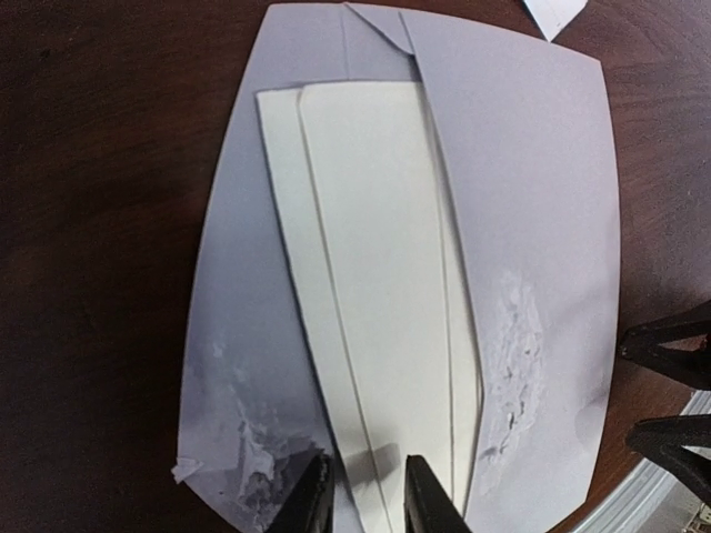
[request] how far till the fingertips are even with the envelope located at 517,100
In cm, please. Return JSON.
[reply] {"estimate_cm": 5.3}
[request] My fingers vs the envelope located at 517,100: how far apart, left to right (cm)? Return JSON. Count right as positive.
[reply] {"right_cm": 4.6}
